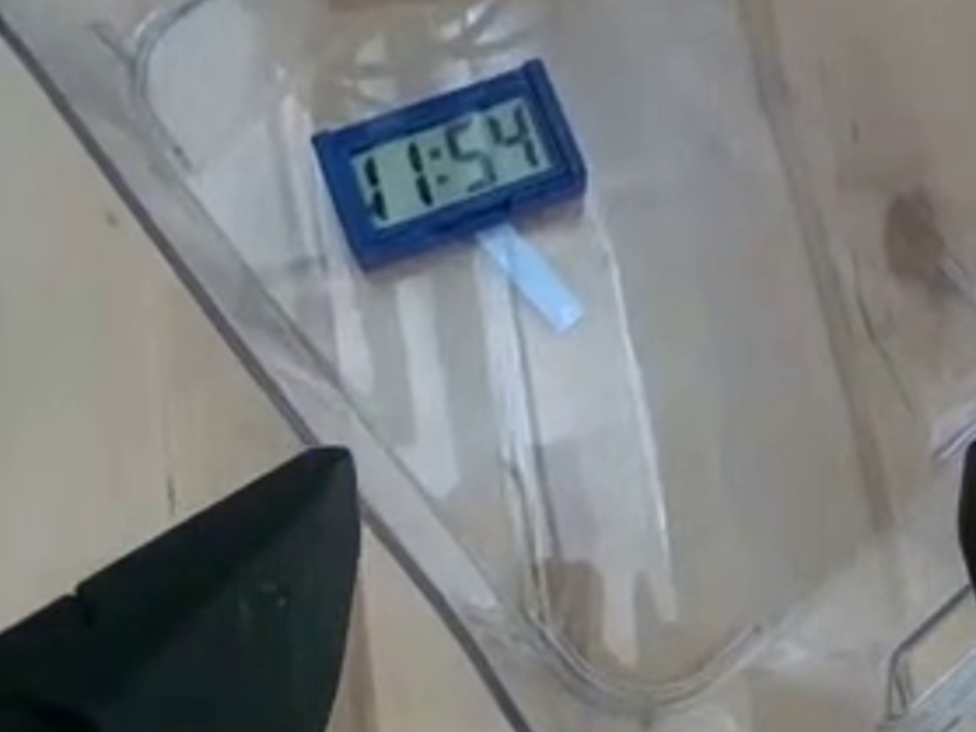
Question: how long is the thing, the small blue clock
Report lengths in metres.
Answer: 0.062 m.

Question: Verify: width of the small blue clock > 0.07 m? (Y/N)
Answer: N.

Question: Need depth of the small blue clock from the camera. Report lengths in metres.
Answer: 0.286 m.

